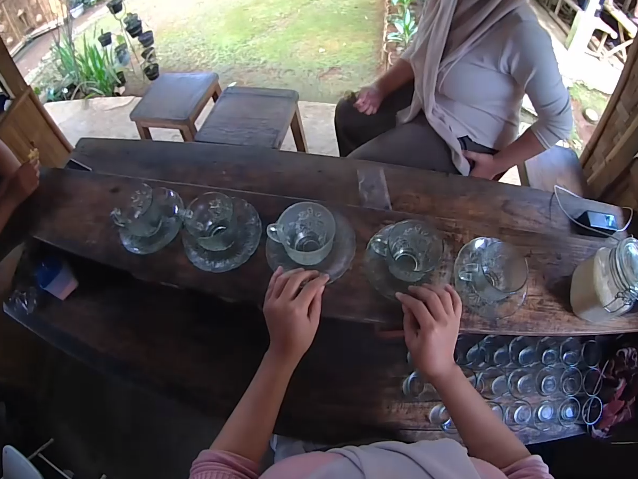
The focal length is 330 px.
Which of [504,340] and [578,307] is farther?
[504,340]

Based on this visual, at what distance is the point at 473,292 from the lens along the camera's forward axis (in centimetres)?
47.8

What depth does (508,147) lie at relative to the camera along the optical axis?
28.90 inches

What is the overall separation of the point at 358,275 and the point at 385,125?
2.108ft

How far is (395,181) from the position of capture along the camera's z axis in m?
0.774

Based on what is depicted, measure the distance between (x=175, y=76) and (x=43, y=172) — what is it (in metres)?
0.827

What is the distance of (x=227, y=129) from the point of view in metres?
1.042

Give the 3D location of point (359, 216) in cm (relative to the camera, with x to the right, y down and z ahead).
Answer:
(6.9, -3.9, 55.7)

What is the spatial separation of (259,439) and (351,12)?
14.733 feet

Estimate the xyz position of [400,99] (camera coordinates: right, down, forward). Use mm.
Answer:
(245, -424, 907)

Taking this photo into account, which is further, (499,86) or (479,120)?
(479,120)

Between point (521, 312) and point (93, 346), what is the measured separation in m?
0.865

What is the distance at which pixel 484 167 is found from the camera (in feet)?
2.493

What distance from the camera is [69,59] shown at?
274.0 centimetres

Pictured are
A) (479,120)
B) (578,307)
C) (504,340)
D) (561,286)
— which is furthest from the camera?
(479,120)

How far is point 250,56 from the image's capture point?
3010 mm

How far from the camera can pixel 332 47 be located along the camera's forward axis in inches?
117.21

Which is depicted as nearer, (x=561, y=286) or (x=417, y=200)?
(x=561, y=286)

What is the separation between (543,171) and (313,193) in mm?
834

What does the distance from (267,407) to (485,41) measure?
81.2 cm

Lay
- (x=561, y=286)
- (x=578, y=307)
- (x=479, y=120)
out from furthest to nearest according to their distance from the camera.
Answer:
1. (x=479, y=120)
2. (x=561, y=286)
3. (x=578, y=307)

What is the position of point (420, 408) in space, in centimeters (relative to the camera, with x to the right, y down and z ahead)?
(18.5, 32.4, 53.8)

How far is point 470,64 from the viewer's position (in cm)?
61.3
